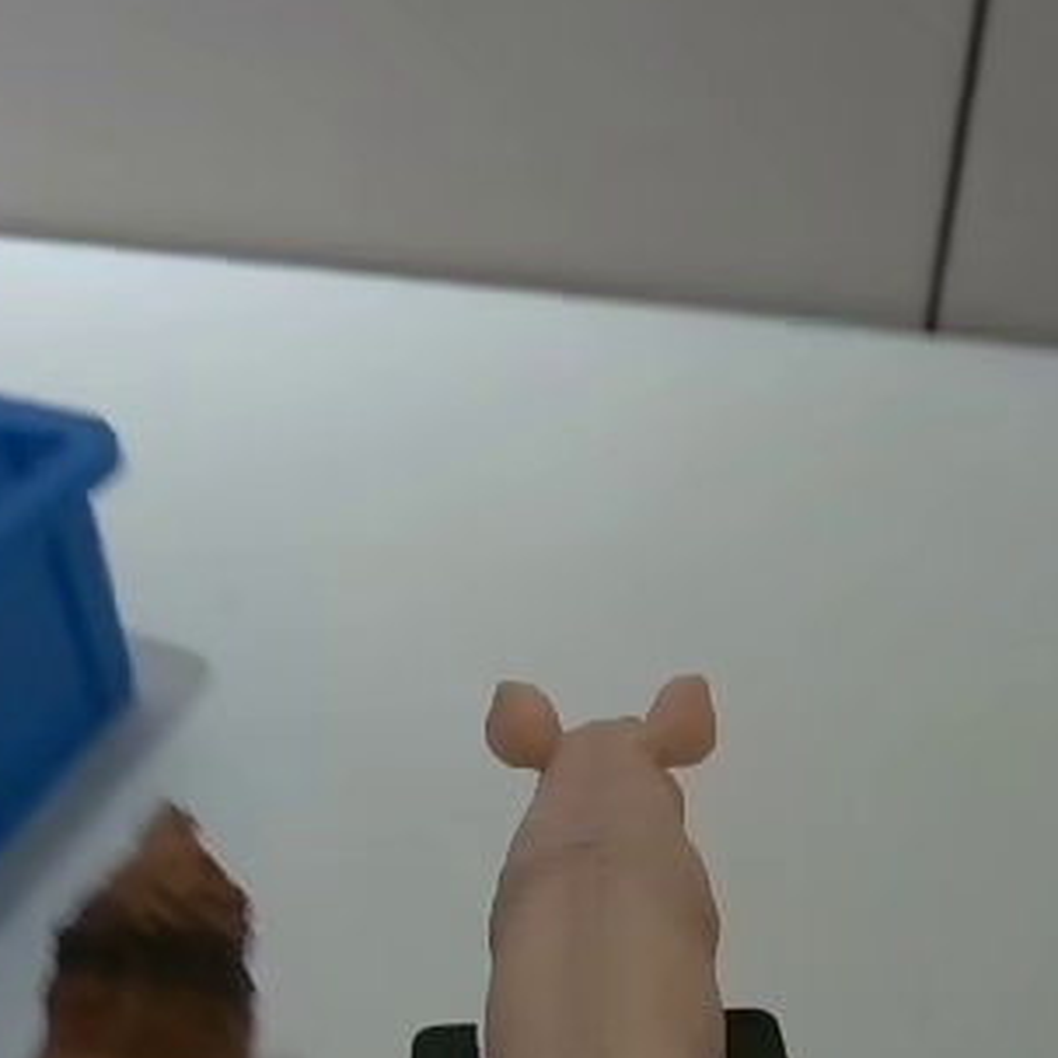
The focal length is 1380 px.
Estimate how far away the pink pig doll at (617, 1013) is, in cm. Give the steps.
Physical size ≈ 2.6 cm
Opposite edges: (482, 1019), (719, 1010)
Apparent size = √((719 − 482)² + (1019 − 1010)²) = 237 px
Distance from the camera = focal length × physical size / apparent size = 1380 × 2.6 / 237 = 15.1 cm
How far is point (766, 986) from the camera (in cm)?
28.1
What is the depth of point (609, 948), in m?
0.154
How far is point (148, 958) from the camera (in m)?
0.207
